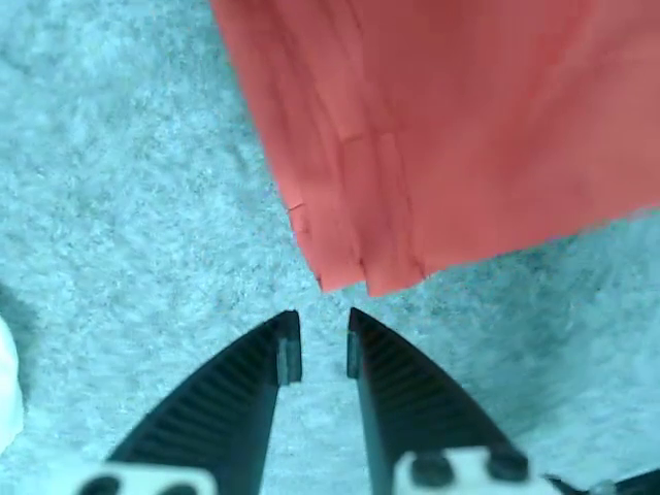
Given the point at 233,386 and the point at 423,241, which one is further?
the point at 423,241

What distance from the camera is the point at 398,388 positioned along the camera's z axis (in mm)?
100

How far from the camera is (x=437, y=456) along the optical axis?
76 millimetres

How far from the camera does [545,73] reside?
0.15 m

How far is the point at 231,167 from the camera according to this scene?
15.9 cm

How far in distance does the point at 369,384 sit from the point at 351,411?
126mm

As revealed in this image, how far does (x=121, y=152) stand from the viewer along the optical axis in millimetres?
154

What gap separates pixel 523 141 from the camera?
15.8 cm

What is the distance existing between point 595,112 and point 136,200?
0.16 metres

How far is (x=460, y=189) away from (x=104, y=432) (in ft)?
0.63

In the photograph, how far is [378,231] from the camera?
0.17 m

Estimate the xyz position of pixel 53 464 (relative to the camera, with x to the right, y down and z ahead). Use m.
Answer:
(-0.134, 0.105, 0.226)

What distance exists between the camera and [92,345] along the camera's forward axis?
0.631 feet

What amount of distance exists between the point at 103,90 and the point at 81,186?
0.112ft

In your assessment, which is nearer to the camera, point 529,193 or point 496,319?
point 529,193

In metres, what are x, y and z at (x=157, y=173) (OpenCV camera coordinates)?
(-0.058, -0.025, 0.158)

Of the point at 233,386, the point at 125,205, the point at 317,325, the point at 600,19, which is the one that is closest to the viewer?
the point at 233,386

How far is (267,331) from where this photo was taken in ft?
0.40

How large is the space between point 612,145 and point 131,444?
165 millimetres

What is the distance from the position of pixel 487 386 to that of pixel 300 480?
108 millimetres

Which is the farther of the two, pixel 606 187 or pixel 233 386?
pixel 606 187

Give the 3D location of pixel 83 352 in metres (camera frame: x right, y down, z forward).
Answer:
(-0.102, 0.043, 0.194)

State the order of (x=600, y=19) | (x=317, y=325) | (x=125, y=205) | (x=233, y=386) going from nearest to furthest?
1. (x=233, y=386)
2. (x=600, y=19)
3. (x=125, y=205)
4. (x=317, y=325)
